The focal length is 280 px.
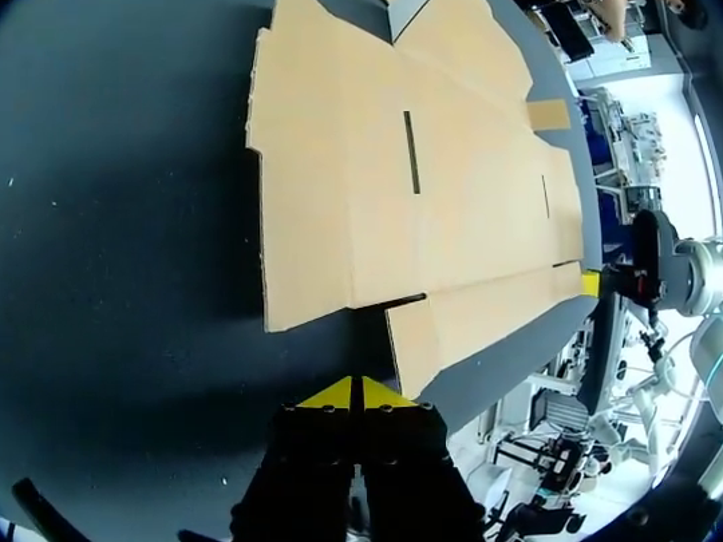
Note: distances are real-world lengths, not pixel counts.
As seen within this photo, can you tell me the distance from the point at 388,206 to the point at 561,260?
247 millimetres

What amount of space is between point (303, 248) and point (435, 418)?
0.068 meters

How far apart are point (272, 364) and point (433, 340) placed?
0.230ft

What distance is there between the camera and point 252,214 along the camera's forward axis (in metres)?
0.087

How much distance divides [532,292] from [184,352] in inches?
8.92

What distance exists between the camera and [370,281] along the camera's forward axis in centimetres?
11.0

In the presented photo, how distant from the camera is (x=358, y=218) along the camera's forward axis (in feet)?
0.349

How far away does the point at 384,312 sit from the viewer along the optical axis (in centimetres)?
11.2

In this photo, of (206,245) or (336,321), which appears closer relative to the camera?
(206,245)

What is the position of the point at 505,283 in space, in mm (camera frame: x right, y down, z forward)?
(96, 8, 172)

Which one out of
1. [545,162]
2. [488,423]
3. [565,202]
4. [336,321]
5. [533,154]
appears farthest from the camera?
[488,423]

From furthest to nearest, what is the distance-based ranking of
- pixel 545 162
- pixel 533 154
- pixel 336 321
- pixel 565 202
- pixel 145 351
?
pixel 565 202 > pixel 545 162 > pixel 533 154 > pixel 336 321 > pixel 145 351

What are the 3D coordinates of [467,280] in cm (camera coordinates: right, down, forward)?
(5.8, 0.5, 14.7)

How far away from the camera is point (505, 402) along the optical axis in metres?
1.486

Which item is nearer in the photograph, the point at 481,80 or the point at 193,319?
the point at 193,319

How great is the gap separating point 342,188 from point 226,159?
0.140 feet

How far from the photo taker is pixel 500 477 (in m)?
1.444

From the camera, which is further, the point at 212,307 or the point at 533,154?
the point at 533,154

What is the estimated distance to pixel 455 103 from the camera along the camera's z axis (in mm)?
148

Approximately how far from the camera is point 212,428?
0.251ft

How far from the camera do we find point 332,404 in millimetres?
82

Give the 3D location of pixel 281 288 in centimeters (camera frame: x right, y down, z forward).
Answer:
(-2.5, 0.5, 8.5)

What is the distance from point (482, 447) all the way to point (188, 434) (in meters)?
2.199
